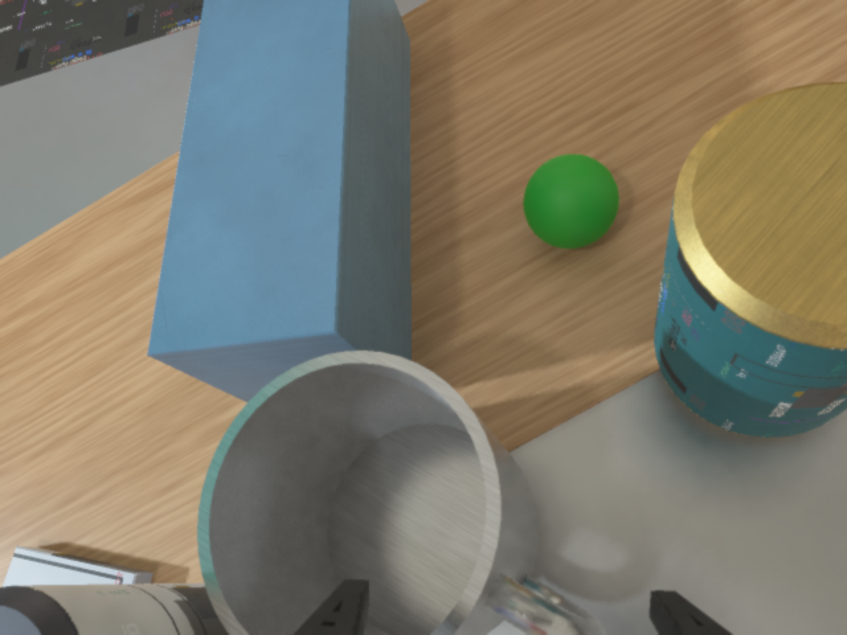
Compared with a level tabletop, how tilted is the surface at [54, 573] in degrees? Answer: 0
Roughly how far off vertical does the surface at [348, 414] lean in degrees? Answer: 0
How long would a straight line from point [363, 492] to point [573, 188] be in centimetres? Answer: 14.9
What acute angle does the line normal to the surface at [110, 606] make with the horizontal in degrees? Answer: 0
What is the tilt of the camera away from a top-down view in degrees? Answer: 27
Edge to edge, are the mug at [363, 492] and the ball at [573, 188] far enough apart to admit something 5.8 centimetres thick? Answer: Yes
